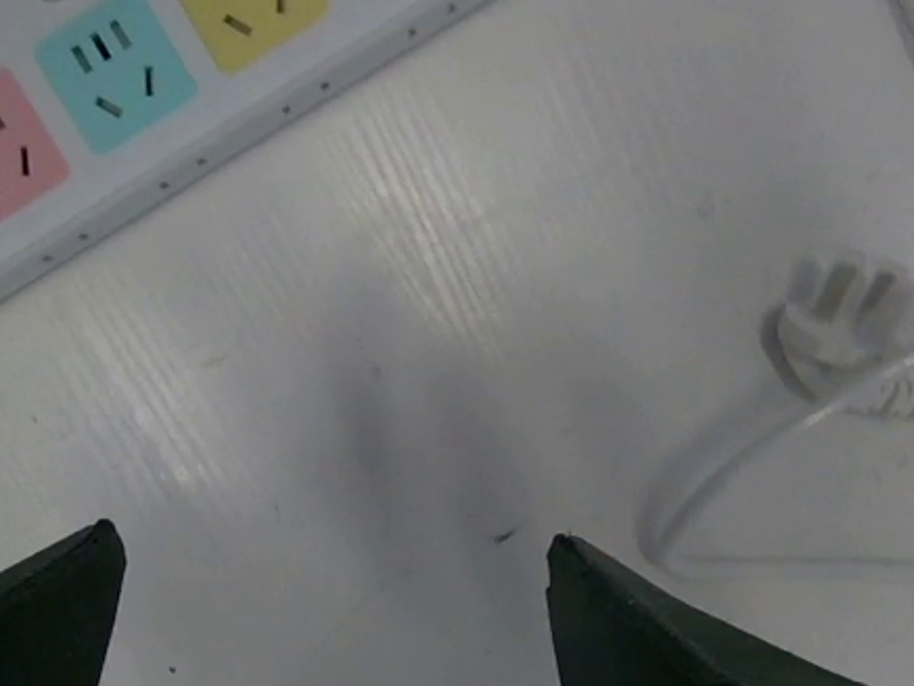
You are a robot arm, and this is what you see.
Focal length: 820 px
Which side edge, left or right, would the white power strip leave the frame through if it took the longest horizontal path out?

right

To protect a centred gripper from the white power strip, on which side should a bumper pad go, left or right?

left

